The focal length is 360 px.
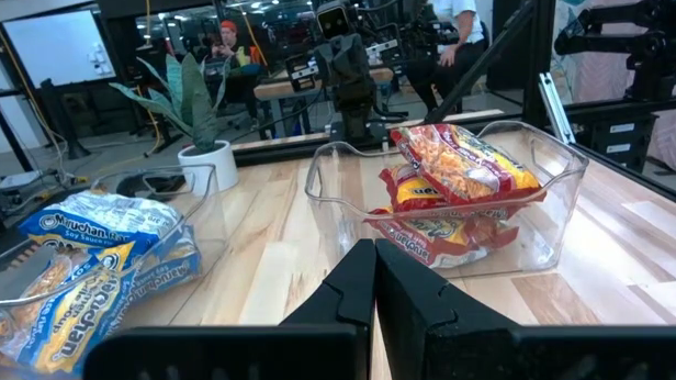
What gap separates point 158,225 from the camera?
1.292ft

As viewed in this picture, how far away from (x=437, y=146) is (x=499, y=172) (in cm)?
7.1

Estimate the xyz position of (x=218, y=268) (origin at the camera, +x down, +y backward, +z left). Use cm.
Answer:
(9.8, -44.2, 14.9)

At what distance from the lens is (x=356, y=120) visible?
731 millimetres

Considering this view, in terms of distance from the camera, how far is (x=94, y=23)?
14.592ft

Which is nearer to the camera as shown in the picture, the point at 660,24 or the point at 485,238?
the point at 485,238

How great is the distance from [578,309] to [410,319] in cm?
31.5

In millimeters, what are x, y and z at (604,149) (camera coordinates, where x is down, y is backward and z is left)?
(-89, -778, -590)

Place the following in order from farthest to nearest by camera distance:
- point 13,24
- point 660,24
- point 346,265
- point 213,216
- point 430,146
point 13,24 > point 660,24 > point 213,216 > point 430,146 > point 346,265

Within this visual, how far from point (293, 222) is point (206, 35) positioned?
4663 millimetres

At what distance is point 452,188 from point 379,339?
0.155 m

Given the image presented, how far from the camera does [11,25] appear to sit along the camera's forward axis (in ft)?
14.083

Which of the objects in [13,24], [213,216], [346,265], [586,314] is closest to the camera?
[346,265]

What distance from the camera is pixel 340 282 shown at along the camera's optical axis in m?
0.075

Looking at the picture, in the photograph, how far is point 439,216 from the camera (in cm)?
33.9

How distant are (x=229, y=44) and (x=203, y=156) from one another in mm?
4157

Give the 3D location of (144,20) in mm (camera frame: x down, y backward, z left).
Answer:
(-2140, -4456, 2447)

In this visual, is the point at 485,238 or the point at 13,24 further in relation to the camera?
the point at 13,24

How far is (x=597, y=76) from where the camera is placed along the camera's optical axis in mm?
3040

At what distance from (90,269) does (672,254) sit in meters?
0.580

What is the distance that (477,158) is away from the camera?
0.369 m

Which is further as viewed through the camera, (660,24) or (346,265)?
(660,24)

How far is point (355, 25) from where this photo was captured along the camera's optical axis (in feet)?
1.954
